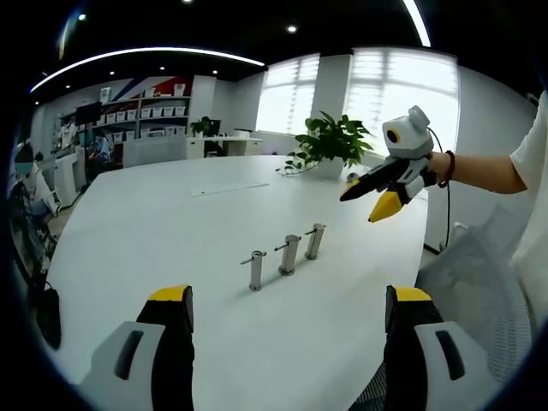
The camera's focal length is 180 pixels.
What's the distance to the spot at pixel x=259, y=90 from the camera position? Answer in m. I'd estimate 3.858 m.
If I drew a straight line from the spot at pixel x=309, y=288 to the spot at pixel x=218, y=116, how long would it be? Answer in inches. roughly 224.2 in
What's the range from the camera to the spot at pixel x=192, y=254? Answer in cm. The spot at pixel x=192, y=254 sits about 27.5 cm away.
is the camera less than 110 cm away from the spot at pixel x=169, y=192 Yes.
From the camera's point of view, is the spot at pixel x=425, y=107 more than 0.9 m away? Yes.
